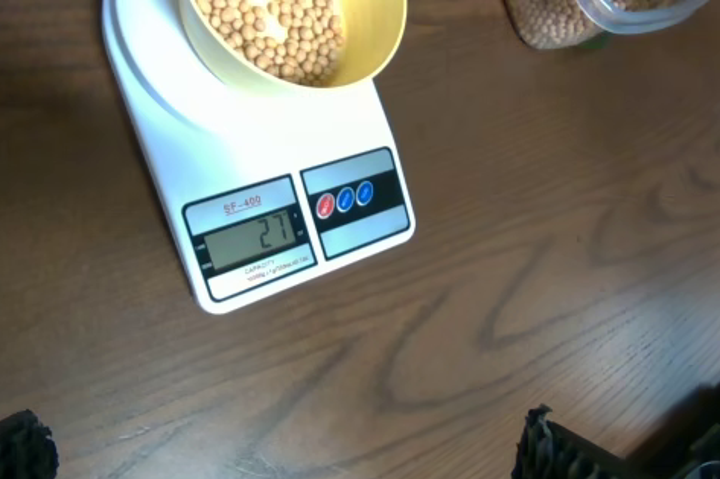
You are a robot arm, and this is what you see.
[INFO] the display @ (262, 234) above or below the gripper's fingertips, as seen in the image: Above
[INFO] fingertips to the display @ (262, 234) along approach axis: 19 cm
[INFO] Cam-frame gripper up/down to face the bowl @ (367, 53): Up
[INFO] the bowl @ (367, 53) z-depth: 26 cm
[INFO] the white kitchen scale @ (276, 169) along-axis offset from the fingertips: 21 cm
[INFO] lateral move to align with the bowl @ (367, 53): Right 4 cm
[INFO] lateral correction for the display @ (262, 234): Left
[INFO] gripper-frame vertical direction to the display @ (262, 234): Down
